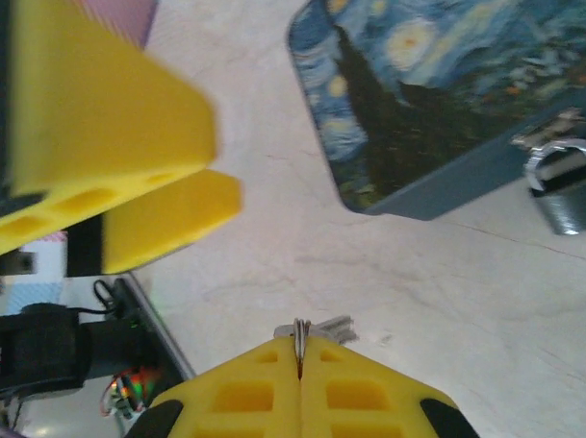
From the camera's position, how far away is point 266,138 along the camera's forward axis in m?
0.342

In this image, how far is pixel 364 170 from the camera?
0.578ft

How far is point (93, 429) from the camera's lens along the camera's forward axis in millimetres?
537

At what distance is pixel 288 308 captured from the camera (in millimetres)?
303

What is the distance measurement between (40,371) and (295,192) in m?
0.291

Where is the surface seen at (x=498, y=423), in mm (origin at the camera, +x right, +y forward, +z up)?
(106, 193, -105)

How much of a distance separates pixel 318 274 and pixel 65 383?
0.924ft

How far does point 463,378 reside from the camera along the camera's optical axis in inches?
8.16

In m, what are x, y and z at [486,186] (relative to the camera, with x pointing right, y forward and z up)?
(0.099, 0.193, 0.017)

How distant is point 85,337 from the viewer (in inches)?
15.88

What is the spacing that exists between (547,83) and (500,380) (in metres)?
0.148

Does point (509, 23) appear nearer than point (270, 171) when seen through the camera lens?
Yes

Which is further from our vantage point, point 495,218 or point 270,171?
point 270,171

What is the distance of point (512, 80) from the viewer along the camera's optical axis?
13.5cm

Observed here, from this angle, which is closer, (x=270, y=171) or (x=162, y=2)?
(x=270, y=171)

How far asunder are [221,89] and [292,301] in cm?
23.8

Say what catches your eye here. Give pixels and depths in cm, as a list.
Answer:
- table (394, 273): 24.2 cm

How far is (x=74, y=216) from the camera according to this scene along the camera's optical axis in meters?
0.072
